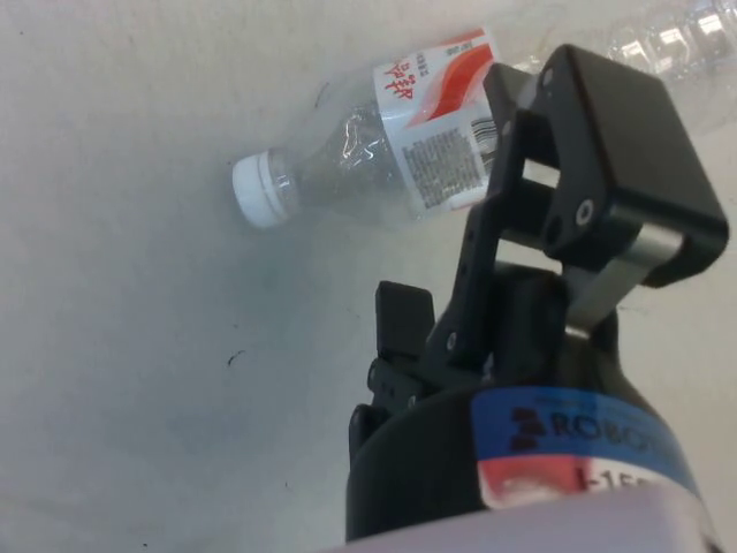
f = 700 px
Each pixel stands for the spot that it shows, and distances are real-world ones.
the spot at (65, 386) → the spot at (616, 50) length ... 35.2 centimeters
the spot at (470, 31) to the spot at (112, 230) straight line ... 20.0 centimeters
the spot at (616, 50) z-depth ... 25.0 centimeters
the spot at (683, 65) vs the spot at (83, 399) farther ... the spot at (83, 399)
